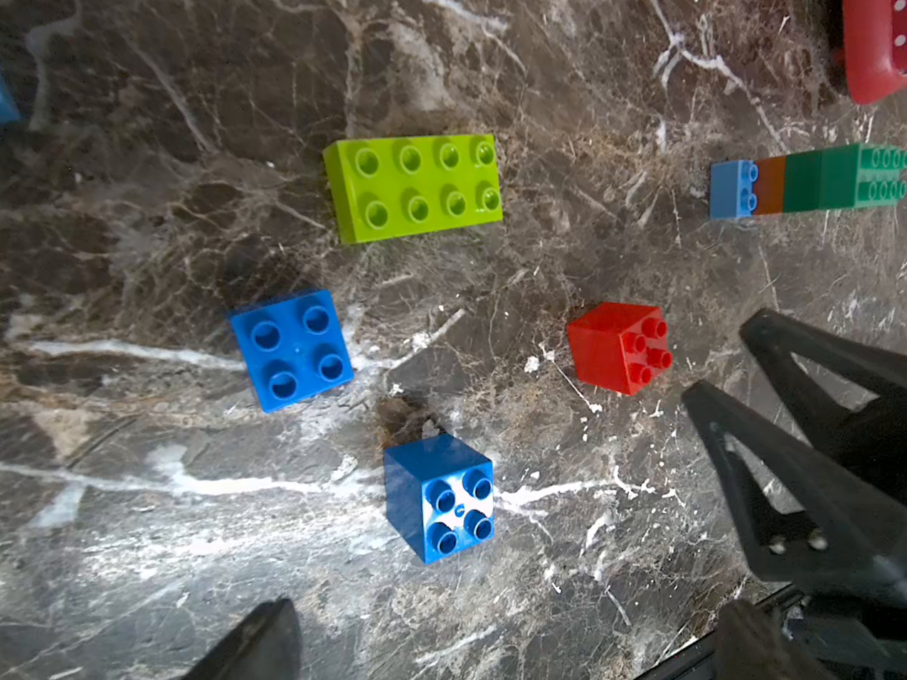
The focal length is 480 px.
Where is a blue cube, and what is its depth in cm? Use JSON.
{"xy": [441, 496], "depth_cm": 17.5}
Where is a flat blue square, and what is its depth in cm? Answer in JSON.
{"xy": [290, 351], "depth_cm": 15.9}
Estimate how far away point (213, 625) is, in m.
0.18
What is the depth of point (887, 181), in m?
0.28
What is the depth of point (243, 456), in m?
0.17
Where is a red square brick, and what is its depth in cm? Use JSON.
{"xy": [619, 348], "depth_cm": 23.5}
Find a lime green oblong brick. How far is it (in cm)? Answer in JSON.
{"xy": [417, 186], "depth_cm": 17.6}
